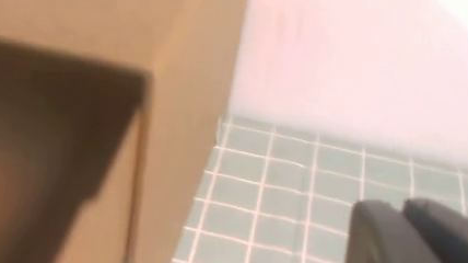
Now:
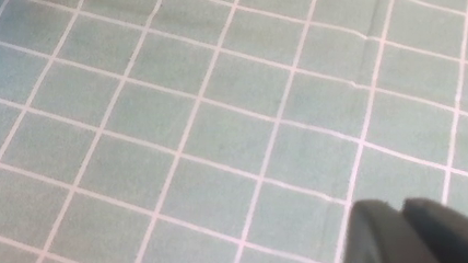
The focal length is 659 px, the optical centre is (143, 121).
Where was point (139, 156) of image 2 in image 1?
out of view
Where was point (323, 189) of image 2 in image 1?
out of view
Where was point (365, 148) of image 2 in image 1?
out of view
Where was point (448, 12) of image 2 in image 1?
out of view
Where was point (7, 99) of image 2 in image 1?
out of view
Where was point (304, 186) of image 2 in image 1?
out of view
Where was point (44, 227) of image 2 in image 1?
out of view
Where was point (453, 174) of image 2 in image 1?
out of view
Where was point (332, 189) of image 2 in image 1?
out of view
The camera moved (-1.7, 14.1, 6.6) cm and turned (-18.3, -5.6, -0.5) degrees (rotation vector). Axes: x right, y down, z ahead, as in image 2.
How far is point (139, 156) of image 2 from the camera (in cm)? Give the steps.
Same point in image 1: out of view, so can't triangulate
Depth by eye: about 37.2 cm
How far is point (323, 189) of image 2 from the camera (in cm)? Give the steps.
Same point in image 1: out of view, so can't triangulate
Depth by eye: about 35.8 cm
